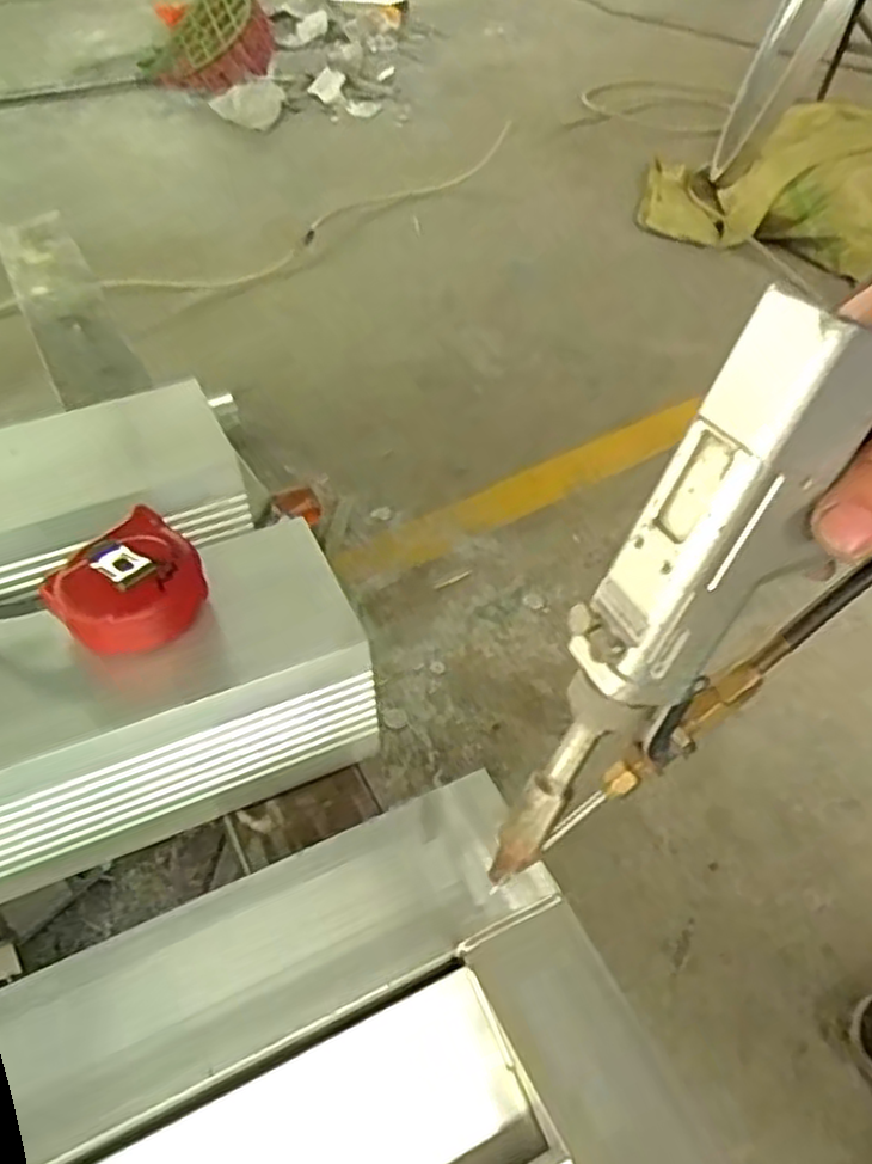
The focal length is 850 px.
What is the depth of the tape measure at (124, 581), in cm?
41.3
